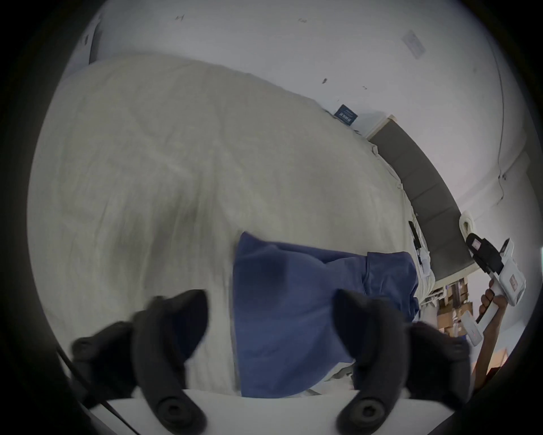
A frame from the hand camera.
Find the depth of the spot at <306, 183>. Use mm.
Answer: 309 mm
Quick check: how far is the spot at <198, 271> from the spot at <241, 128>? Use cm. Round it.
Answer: 28 cm
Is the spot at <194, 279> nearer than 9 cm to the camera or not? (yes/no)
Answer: no
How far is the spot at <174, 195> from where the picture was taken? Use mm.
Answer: 169 mm
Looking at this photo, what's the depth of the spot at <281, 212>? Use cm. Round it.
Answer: 24 cm
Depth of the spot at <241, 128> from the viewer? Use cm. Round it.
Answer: 30 cm
